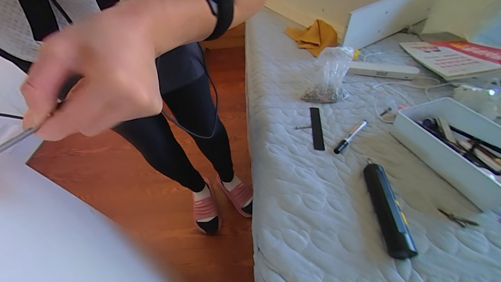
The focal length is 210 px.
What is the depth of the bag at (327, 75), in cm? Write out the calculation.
Edges: (327, 47), (327, 103)
True size across the line of sight ≈ 16.1 cm
Apparent size = 103 - 47 = 56 px
Depth = focal length × true size / apparent size = 210 × 16.1 / 56 = 60.4 cm
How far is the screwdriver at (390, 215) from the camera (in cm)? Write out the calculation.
Edges: (368, 160), (405, 259)
True size across the line of sight ≈ 18.1 cm
Apparent size = √((405 - 368)² + (259 - 160)²) = 106 px
Depth = focal length × true size / apparent size = 210 × 18.1 / 106 = 35.9 cm
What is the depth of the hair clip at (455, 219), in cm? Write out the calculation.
Edges: (437, 209), (479, 225)
True size across the line of sight ≈ 7.5 cm
Apparent size = √((479 - 437)² + (225 - 209)²) = 45 px
Depth = focal length × true size / apparent size = 210 × 7.5 / 45 = 35.0 cm
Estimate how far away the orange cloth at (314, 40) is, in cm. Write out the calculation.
Edges: (298, 46), (332, 27)
True size across the line of sight ≈ 15.3 cm
Apparent size = √((332 - 298)² + (46 - 27)²) = 39 px
Depth = focal length × true size / apparent size = 210 × 15.3 / 39 = 82.4 cm
